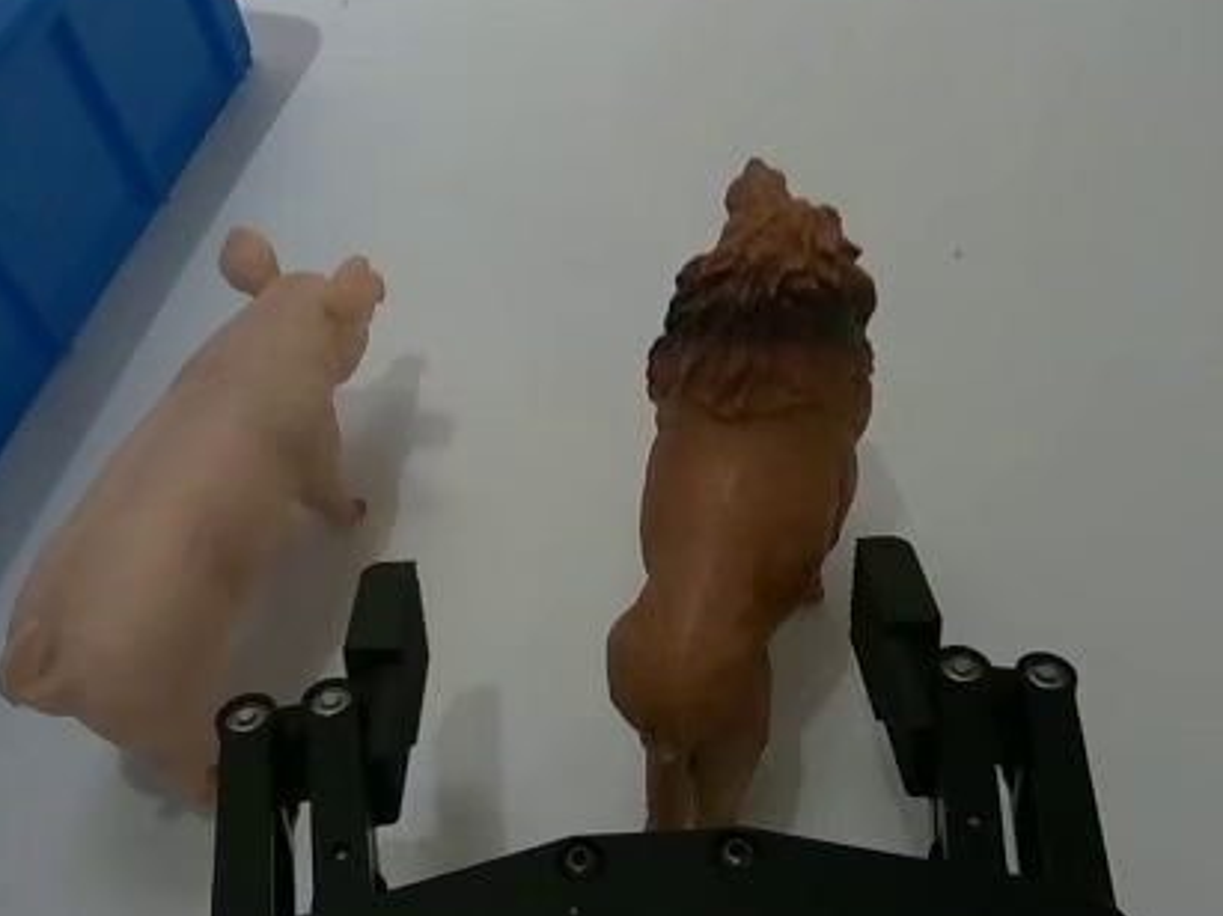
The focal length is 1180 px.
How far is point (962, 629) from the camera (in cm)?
20.1
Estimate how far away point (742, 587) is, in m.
0.16
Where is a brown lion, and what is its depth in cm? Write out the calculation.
Location: (745, 438)
Edges: (644, 484), (848, 513)
Size in the image = √((848 - 644)² + (513 - 484)²) = 206 px
Physical size ≈ 3.1 cm
Distance from the camera = focal length · physical size / size in the image = 1180 · 3.1 / 206 = 17.8 cm
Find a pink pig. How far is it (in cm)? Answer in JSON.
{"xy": [209, 501], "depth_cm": 16.6}
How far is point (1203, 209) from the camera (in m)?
0.26
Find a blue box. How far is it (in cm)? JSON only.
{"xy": [19, 81], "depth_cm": 22.4}
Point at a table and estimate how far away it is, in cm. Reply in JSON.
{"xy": [1206, 22], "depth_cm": 29.7}
